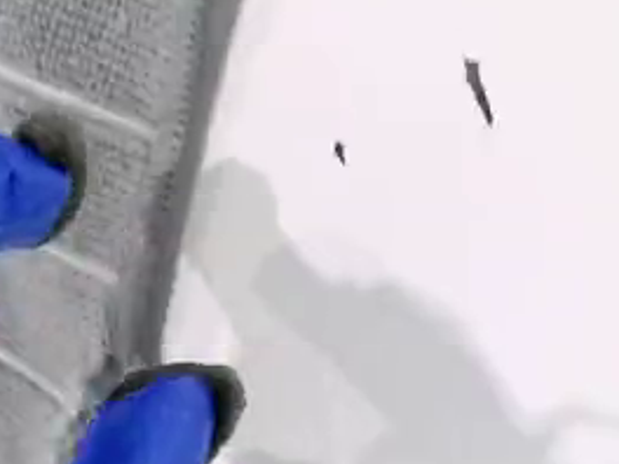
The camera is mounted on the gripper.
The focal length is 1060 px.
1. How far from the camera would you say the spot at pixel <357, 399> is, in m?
0.159m
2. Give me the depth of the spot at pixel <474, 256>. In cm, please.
14.6cm
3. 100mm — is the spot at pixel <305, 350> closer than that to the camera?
no
